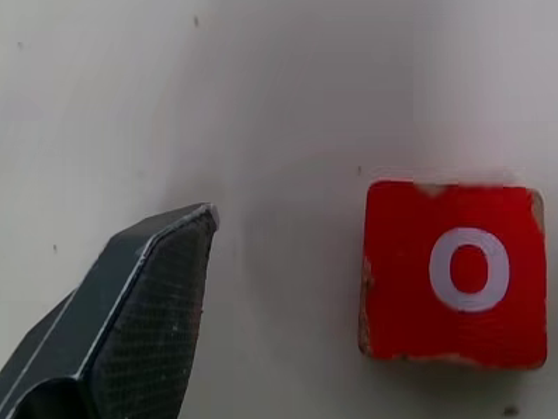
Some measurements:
[request] What's the 3D distance pixel <11, 276> to pixel <20, 124>?
A. 5.9 cm
B. 3.2 cm
[reply] B.
[request] Pixel <360, 274> from pixel <450, 340>, distance?
A. 1.0 cm
B. 4.1 cm
C. 8.6 cm
D. 2.0 cm
[reply] D.
[request] Depth estimate for pixel <145, 401>, please.
A. 13.5 cm
B. 7.2 cm
[reply] B.
